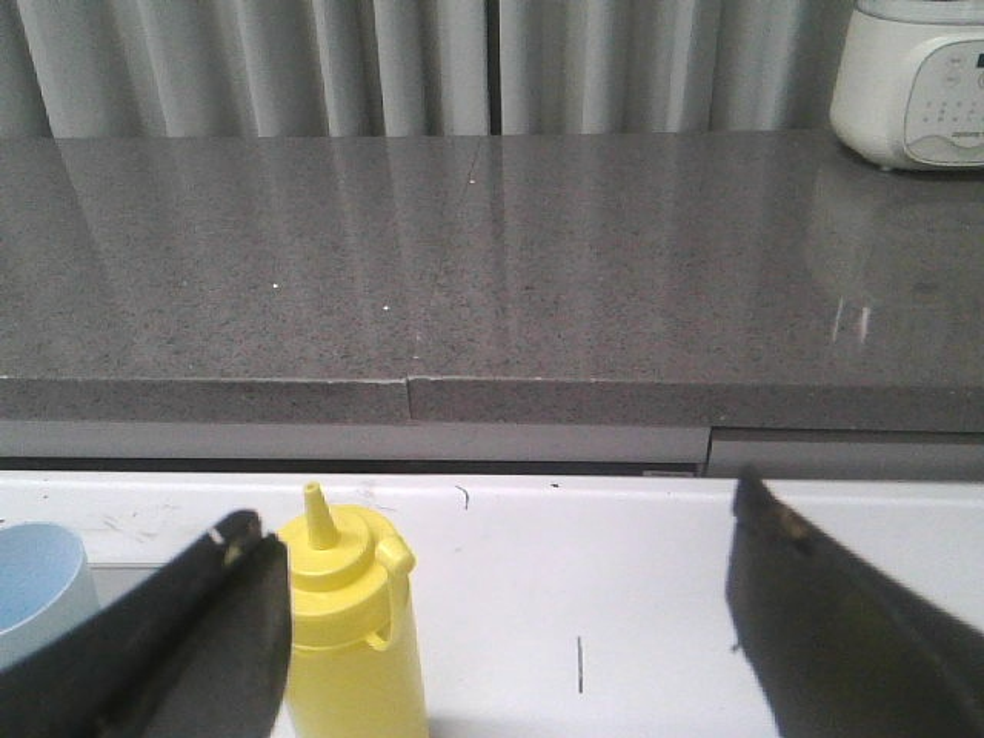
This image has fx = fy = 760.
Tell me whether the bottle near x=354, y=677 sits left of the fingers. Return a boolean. true
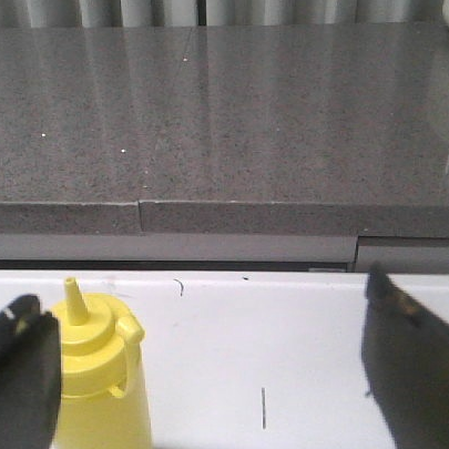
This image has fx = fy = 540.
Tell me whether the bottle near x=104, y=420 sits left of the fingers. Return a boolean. true
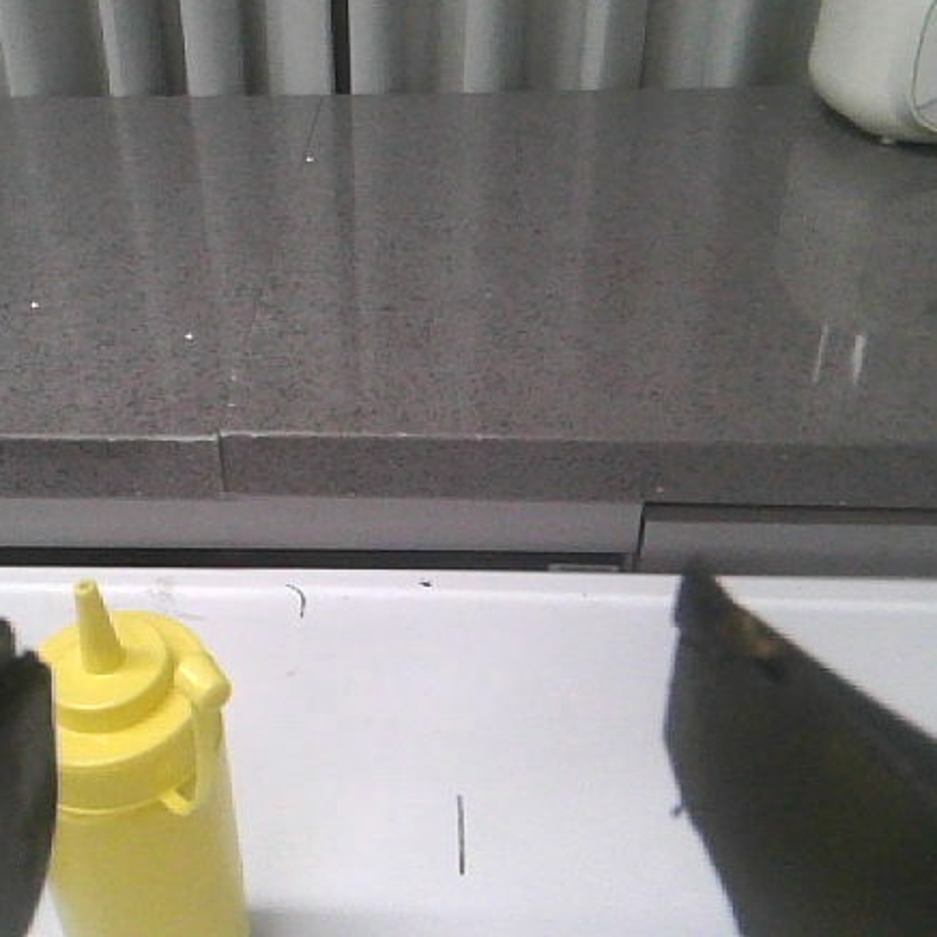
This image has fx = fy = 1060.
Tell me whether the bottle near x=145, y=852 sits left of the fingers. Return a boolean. true
